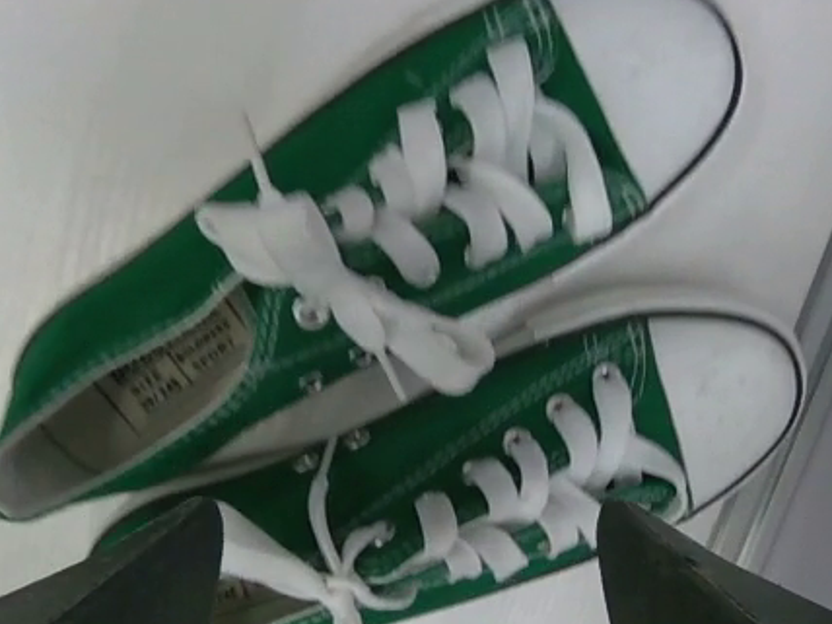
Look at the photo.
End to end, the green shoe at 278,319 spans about 23.7 cm.
